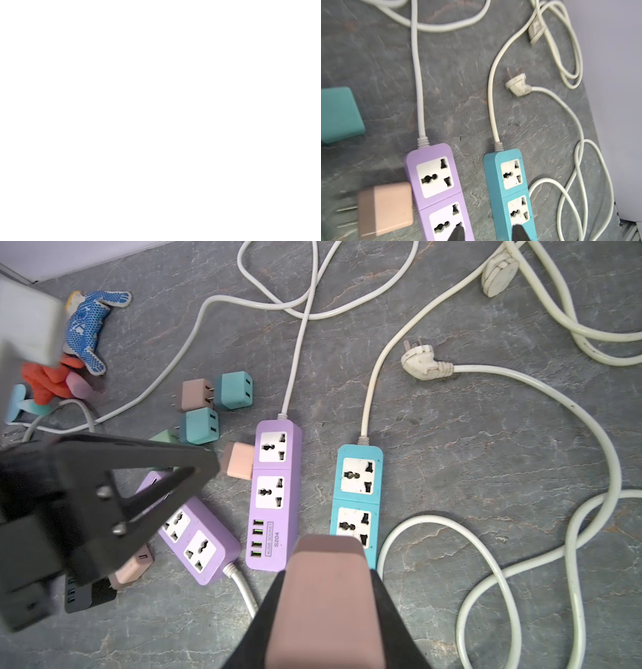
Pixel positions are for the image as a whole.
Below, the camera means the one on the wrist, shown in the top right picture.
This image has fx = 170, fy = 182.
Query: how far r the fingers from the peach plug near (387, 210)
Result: 0.111 meters
